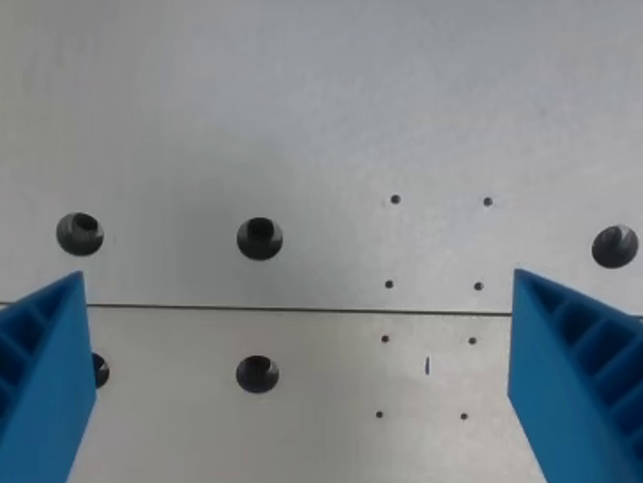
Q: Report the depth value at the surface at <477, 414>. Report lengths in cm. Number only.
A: 45.3
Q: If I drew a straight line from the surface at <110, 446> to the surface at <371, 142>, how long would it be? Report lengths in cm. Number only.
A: 17.3
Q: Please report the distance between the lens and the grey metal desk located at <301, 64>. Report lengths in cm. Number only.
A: 39.4
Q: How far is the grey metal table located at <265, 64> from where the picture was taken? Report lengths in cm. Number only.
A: 39.4
